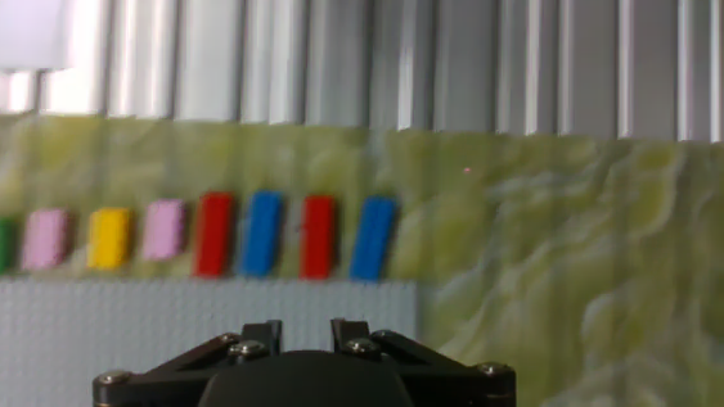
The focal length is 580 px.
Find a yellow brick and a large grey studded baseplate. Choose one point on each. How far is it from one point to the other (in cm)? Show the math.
Yellow brick: at (111, 218), depth: about 31.7 cm
Large grey studded baseplate: at (10, 342), depth: about 31.1 cm
Difference across the image: about 8.3 cm
Depth difference = 31.7 - 31.1 = 0.6 cm
Total distance = sqrt(difference across the image^2 + depth difference^2) = sqrt(8.3^2 + 0.6^2) = 8.3 cm
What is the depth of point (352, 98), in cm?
33.3
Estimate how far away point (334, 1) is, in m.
0.34
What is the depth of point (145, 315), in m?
0.32
